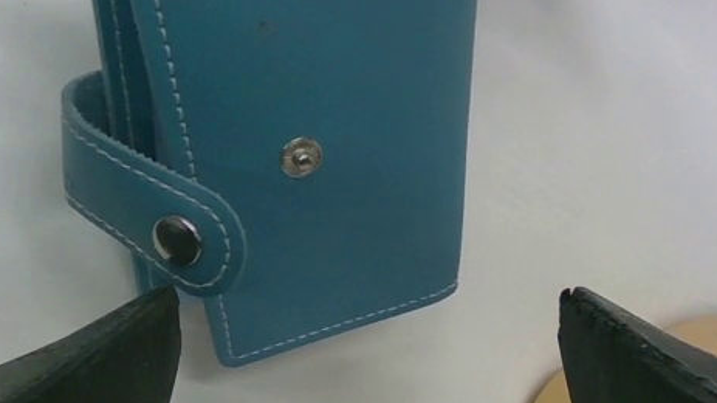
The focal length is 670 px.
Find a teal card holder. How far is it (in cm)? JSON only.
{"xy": [265, 120], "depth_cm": 12.8}
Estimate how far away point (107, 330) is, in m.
0.113
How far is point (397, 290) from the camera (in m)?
0.168
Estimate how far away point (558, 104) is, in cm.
27.1
